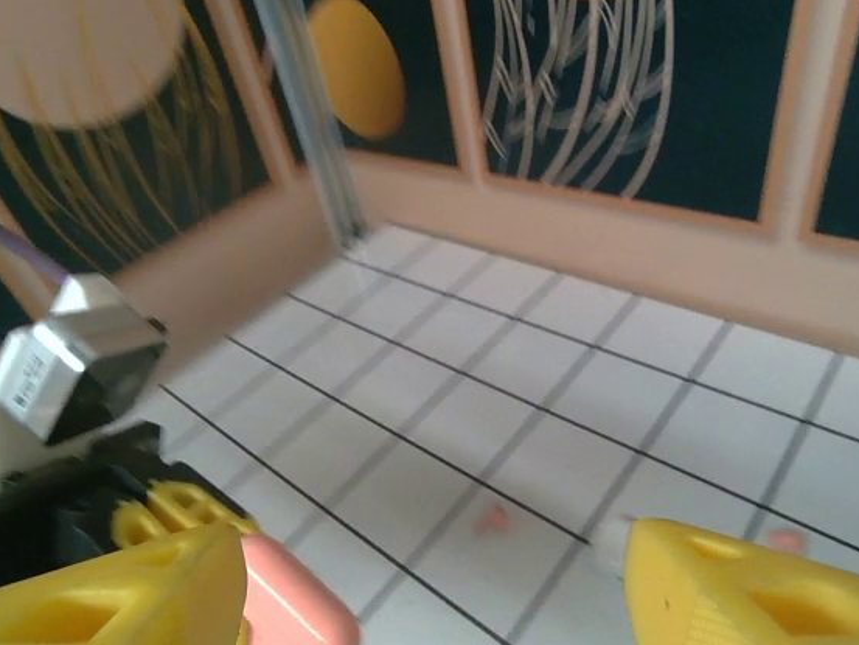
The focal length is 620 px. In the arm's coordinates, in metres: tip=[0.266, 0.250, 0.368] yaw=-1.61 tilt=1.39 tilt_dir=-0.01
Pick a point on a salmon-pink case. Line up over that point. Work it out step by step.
Salmon-pink case: pixel (305, 636)
Spot straight below the gripper: below the picture
Gap right in the picture ≈ -0.062 m
Gap up in the picture ≈ 0.046 m
Picture right, in the arm's axes = (cos(yaw), sin(yaw)) = (cos(-1.61), sin(-1.61)) = (-0.039, -0.999)
Picture up, in the arm's axes = (-sin(yaw), cos(yaw)) = (0.999, -0.039)
Move = gap right · picture right + gap up · picture up = -0.062 · (-0.039, -0.999) + 0.046 · (0.999, -0.039) = (0.048, 0.060) m
New position = tip + move = (0.266, 0.250) + (0.048, 0.060) = (0.314, 0.310) m
Length of the move = √(0.048² + 0.060²) = 0.077 m
Already lined up (within 0.02 m)? 0.077 ≥ 0.02, so no
